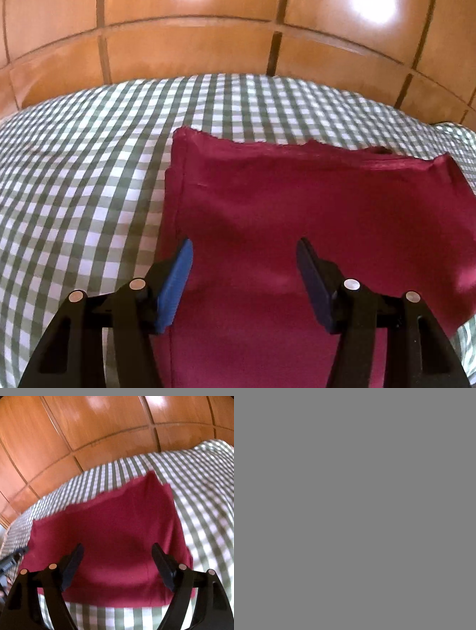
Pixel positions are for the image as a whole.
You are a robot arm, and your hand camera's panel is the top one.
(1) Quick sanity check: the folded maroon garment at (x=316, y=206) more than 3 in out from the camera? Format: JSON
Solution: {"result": true}
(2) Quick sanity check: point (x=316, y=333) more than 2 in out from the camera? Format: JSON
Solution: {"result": true}
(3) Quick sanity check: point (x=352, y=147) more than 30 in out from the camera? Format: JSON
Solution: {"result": false}
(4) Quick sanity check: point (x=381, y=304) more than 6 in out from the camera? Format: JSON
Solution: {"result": false}
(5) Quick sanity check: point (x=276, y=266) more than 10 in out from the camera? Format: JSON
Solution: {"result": false}
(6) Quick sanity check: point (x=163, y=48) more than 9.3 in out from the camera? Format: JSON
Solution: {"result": true}
